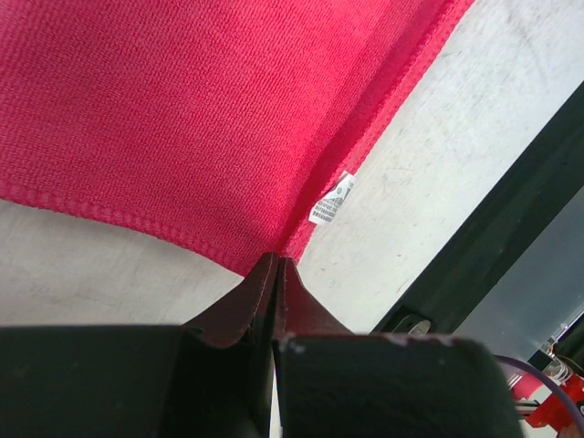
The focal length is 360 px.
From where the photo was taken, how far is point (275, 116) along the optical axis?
14.6 centimetres

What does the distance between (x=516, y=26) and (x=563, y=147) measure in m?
0.144

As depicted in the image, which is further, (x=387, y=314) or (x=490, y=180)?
(x=387, y=314)

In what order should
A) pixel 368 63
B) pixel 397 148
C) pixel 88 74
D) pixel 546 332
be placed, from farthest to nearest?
1. pixel 546 332
2. pixel 397 148
3. pixel 368 63
4. pixel 88 74

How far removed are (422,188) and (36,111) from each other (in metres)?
0.202

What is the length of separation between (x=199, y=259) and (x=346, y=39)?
0.118m

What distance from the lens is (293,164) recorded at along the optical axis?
16.0cm

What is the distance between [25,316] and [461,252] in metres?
0.294

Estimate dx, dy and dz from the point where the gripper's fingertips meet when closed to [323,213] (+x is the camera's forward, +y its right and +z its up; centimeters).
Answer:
(1.0, 2.0, 2.1)

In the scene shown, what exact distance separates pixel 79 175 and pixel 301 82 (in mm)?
91

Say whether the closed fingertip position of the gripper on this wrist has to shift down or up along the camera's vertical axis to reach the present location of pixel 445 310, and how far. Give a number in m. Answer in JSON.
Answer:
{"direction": "down", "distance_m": 0.067}

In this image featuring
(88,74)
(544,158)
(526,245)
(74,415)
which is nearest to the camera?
(74,415)

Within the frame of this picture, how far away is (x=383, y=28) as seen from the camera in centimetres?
15.2

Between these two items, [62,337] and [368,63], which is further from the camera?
[368,63]

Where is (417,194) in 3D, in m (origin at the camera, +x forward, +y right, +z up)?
(0.230, 0.082, 0.018)

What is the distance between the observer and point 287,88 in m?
0.144

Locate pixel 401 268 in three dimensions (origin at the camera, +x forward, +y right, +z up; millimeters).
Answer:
(265, 82, -34)

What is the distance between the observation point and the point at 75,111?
116 millimetres

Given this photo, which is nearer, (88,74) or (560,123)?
(88,74)

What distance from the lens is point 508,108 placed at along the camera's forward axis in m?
0.229

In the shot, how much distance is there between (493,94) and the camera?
21.5 cm

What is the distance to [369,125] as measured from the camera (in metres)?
0.157

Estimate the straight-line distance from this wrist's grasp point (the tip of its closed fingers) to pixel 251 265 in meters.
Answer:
0.025

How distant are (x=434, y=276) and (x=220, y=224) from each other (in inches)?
8.26

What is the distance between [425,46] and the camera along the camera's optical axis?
0.501 feet

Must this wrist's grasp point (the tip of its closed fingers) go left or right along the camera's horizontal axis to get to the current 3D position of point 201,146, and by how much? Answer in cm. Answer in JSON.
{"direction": "left", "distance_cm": 2.9}

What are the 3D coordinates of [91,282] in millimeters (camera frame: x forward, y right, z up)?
(152, -85, -25)
